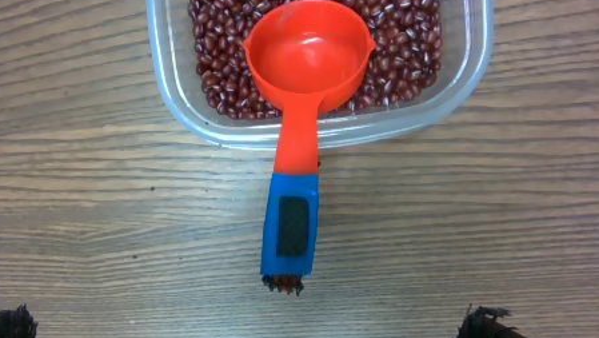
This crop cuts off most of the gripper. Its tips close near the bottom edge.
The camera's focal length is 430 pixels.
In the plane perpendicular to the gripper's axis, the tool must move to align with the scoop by 34 mm right and 38 mm up.
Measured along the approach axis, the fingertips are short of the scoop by 183 mm.
